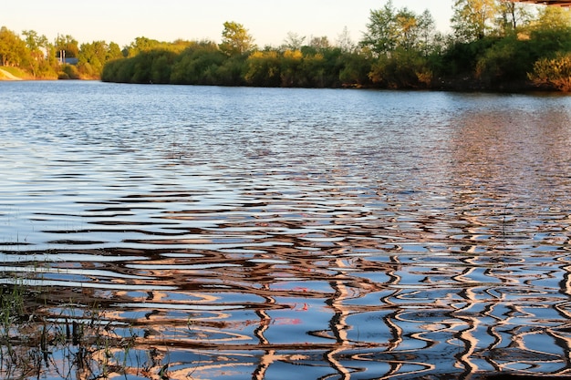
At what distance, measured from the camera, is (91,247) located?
802 centimetres

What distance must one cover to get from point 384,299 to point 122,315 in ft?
6.52

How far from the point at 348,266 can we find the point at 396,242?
131 centimetres

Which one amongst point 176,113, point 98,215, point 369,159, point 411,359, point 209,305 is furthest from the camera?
point 176,113

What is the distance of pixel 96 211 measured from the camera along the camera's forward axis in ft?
33.7

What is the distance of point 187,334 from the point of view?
5.18 metres

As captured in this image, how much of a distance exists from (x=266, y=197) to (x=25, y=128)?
16.4 metres

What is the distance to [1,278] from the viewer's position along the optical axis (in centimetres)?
657

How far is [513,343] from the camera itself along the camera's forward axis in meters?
5.03

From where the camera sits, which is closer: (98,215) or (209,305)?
(209,305)

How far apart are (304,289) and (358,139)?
1777cm

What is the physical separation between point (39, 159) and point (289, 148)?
21.6ft

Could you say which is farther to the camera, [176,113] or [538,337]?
[176,113]

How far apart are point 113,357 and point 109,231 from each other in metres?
4.44

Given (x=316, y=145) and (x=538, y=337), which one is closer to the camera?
(x=538, y=337)

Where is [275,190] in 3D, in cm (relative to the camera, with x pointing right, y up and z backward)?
(-17, -1, -1278)

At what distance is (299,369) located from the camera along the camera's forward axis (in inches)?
179

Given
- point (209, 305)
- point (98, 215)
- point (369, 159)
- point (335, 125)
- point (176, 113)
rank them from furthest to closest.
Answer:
point (176, 113) > point (335, 125) > point (369, 159) > point (98, 215) > point (209, 305)

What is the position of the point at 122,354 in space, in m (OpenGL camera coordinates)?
(-0.98, -0.99, -4.73)

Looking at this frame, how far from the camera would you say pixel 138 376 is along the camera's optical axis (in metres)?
4.41

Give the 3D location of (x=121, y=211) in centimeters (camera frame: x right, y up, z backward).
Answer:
(-215, -29, -1034)

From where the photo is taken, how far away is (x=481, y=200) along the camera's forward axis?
1172cm

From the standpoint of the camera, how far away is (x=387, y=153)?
19.5 m
